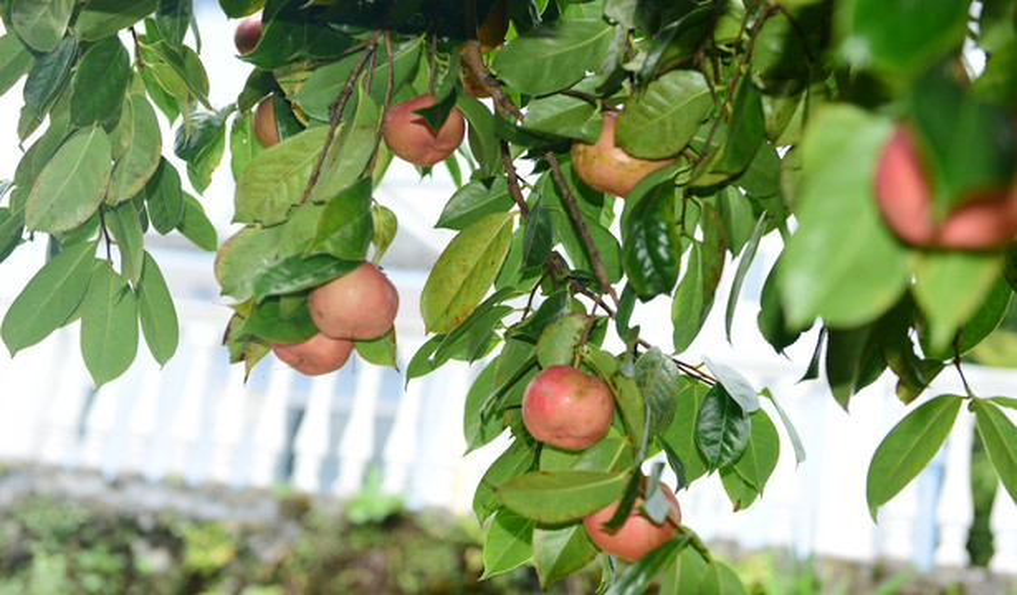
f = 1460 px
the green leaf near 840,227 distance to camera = 711 mm
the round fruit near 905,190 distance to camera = 698 mm
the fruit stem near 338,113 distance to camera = 1241 mm
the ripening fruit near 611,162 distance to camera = 1213 mm
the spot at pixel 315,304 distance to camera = 1177 mm
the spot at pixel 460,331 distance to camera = 1332 mm
